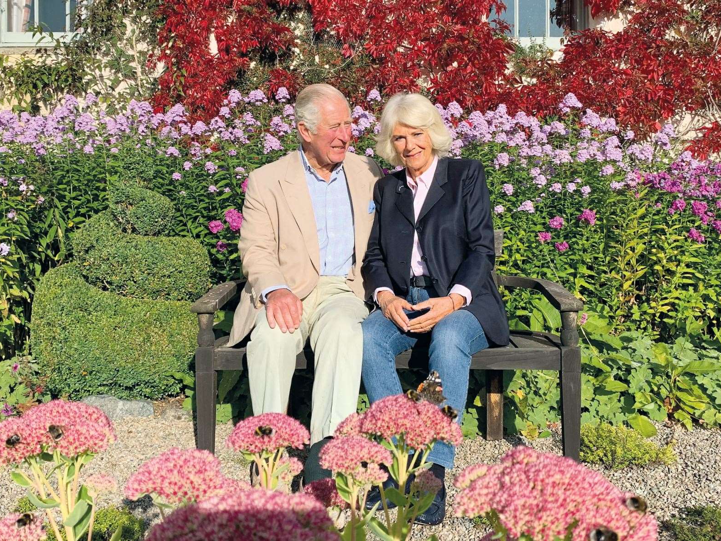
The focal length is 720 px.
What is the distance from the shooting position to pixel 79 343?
3.74m

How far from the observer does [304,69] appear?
6.83m

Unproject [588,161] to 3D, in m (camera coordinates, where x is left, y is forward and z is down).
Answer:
(-1.45, 4.57, -0.69)

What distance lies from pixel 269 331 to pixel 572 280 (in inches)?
80.7

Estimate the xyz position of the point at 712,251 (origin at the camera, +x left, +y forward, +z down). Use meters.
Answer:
(-2.03, 4.15, -0.11)

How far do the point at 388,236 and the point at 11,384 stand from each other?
224 cm

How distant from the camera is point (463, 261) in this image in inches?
121

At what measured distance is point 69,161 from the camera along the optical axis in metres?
4.47

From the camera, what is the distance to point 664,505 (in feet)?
9.06

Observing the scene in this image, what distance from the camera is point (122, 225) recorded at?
407 centimetres

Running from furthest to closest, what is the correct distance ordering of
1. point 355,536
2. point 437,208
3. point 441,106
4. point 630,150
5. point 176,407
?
point 441,106
point 630,150
point 176,407
point 437,208
point 355,536

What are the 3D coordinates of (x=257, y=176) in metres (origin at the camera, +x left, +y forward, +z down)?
(0.46, 3.27, -0.42)

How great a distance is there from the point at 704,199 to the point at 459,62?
288 centimetres

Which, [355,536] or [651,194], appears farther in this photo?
[651,194]

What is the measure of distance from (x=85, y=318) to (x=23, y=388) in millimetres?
504

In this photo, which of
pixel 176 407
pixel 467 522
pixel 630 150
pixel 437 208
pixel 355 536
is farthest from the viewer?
pixel 630 150

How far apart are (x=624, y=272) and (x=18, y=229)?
3.42m

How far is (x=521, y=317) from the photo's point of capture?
4.02 meters

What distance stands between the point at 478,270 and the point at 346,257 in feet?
2.01

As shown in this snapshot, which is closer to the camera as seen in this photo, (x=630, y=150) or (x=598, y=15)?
(x=630, y=150)

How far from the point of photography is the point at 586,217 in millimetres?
3927

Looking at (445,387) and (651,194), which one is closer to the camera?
(445,387)

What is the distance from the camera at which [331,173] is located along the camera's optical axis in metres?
3.31
